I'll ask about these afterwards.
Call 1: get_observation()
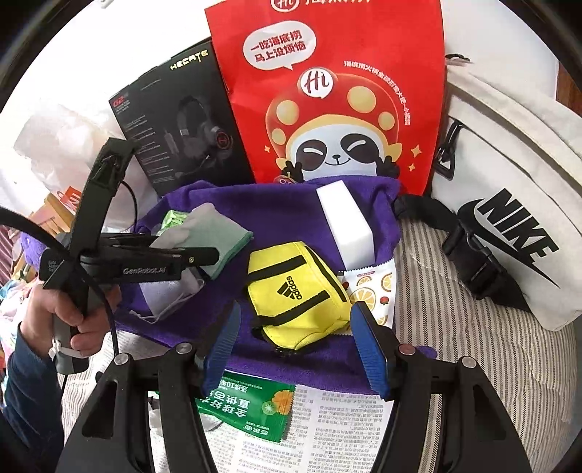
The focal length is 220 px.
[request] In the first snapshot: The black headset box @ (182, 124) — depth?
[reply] roughly 9.3 inches
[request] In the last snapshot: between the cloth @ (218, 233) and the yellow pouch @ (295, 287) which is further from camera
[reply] the cloth
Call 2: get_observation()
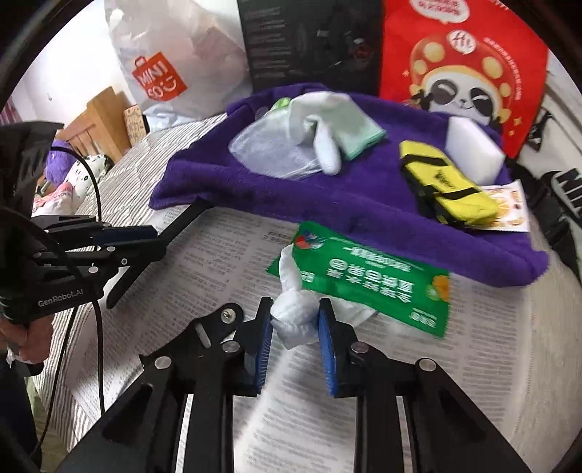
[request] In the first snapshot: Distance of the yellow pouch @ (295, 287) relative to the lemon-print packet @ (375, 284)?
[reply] roughly 2.7 inches
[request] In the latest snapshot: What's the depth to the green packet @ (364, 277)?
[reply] roughly 5.5 inches
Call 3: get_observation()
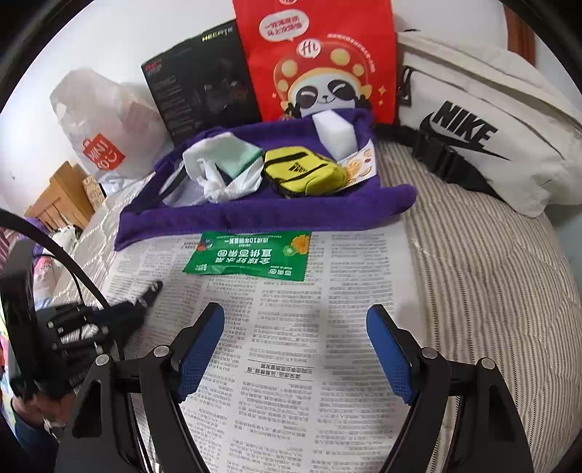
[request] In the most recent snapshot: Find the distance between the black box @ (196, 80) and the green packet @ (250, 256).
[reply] roughly 13.3 inches
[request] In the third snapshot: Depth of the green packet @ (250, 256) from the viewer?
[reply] roughly 8.3 inches
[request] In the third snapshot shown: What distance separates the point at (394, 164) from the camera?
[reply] roughly 10.7 inches
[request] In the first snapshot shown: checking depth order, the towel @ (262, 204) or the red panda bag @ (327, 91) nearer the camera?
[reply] the red panda bag
